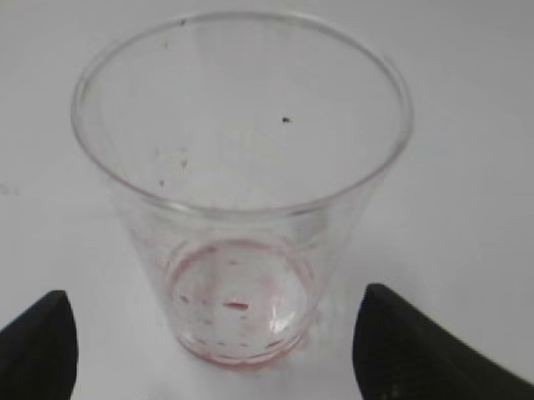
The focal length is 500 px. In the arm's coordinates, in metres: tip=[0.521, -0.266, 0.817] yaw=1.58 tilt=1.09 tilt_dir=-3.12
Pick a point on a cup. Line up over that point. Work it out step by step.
Cup: at (255, 170)
Going straight down, the gripper lands at: (219, 389)
Gap right in the image ≈ 0.016 m
Gap up in the image ≈ 0.093 m
Image right, in the arm's axes = (cos(yaw), sin(yaw)) = (cos(1.58), sin(1.58)) = (-0.009, 1.000)
Image up, in the arm's axes = (-sin(yaw), cos(yaw)) = (-1.000, -0.009)
Move = gap right * image right + gap up * image up = 0.016 * (-0.009, 1.000) + 0.093 * (-1.000, -0.009) = (-0.093, 0.015) m
Target = tip + move = (0.521, -0.266) + (-0.093, 0.015) = (0.428, -0.251) m
Distance to move = sqrt((-0.093)^2 + 0.015^2) = 0.094 m
Lined up before the move (within 0.02 m)? 0.094 >= 0.02, so no
